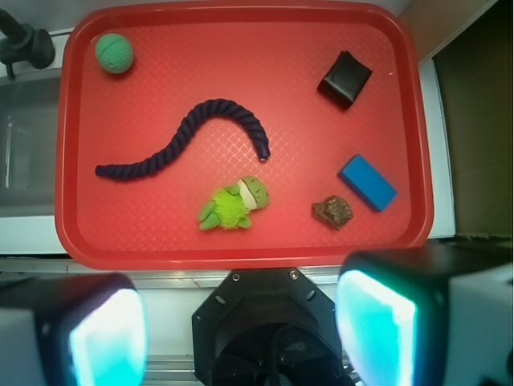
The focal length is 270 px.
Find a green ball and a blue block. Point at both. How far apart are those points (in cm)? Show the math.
Green ball: pixel (113, 52), depth ~ 27.3 cm
Blue block: pixel (367, 182), depth ~ 27.3 cm
Difference in the image plane ~ 30.3 cm
Depth difference = 27.3 - 27.3 = 0.0 cm
Distance = sqrt(difference in the image plane**2 + depth difference**2) = sqrt(30.3**2 + 0.0**2) = 30.3 cm
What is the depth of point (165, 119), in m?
0.290
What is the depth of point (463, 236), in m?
0.284
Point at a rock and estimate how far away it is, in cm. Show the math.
Pixel: (332, 211)
Edge pixels: (322, 201), (345, 224)
Span in pixels = sqrt((345 - 322)**2 + (224 - 201)**2) = 33 px
Real span ~ 3.4 cm
Depth = focal length * real span / span in pixels = 270 * 3.4 / 33 = 27.8 cm
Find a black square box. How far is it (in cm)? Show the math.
Pixel: (344, 80)
Edge pixels: (332, 100), (358, 61)
Span in pixels = sqrt((358 - 332)**2 + (100 - 61)**2) = 47 px
Real span ~ 4.8 cm
Depth = focal length * real span / span in pixels = 270 * 4.8 / 47 = 27.6 cm
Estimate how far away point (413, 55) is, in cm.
28.3
